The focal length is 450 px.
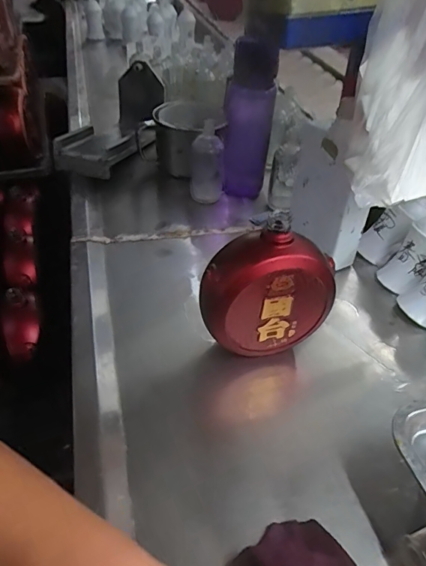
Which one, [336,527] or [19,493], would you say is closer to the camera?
[19,493]

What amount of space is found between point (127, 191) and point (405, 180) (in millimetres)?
487

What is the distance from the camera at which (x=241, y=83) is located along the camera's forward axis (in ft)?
2.223

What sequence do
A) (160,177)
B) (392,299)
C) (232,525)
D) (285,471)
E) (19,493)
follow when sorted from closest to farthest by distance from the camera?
1. (19,493)
2. (232,525)
3. (285,471)
4. (392,299)
5. (160,177)

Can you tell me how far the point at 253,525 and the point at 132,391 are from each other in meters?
0.192

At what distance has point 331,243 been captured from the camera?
61.3cm

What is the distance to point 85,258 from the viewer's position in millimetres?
595

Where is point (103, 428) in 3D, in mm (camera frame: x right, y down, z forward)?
(-102, 136, 407)

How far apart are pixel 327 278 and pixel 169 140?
1.514 feet

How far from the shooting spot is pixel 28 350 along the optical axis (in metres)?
0.652

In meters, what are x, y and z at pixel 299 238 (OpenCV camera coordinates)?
(0.080, -0.041, 0.416)

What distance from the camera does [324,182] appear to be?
58.4 cm

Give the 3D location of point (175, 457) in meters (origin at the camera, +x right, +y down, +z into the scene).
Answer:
(-0.035, 0.160, 0.397)

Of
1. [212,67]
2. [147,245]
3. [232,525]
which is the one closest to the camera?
[232,525]

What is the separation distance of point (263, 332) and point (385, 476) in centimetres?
17.5

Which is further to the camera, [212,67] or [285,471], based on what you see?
[212,67]

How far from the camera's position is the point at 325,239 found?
2.037ft

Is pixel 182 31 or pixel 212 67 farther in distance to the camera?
pixel 182 31

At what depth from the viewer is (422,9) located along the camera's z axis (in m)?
0.400

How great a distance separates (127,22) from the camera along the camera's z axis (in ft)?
5.022

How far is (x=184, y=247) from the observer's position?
0.659 meters

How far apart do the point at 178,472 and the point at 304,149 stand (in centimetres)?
42.6

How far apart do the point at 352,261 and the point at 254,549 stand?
0.428 m
